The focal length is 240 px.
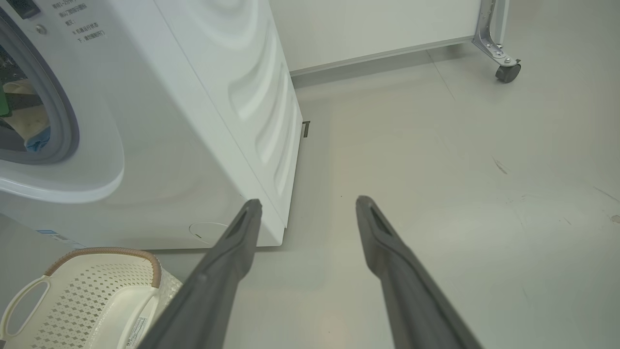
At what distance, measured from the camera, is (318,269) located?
0.45 meters

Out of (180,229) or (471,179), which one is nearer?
(180,229)

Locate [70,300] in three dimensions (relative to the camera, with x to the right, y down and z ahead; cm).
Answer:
(-46.7, 24.6, 44.3)

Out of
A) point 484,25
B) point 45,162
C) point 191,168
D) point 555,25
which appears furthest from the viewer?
point 555,25

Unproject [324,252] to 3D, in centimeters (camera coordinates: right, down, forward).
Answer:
(2.7, 15.1, 46.6)

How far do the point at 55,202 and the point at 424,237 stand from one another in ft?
2.17

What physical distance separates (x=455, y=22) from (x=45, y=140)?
100.0 centimetres

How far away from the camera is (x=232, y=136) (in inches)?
12.66

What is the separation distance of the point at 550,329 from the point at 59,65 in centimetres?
67.2

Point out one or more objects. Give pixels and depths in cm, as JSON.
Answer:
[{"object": "basket", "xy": [104, 252], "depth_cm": 41.7}, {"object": "washing machine", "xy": [193, 145], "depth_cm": 27.3}]

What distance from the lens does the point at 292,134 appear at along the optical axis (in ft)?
1.97

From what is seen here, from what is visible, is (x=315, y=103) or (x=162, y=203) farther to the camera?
(x=315, y=103)

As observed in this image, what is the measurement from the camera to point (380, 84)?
2.595ft

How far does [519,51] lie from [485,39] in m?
0.14

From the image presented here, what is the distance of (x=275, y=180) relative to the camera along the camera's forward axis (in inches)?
17.92

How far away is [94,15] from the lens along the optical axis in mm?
175

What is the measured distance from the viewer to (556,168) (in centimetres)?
46.3

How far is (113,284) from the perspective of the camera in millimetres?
493
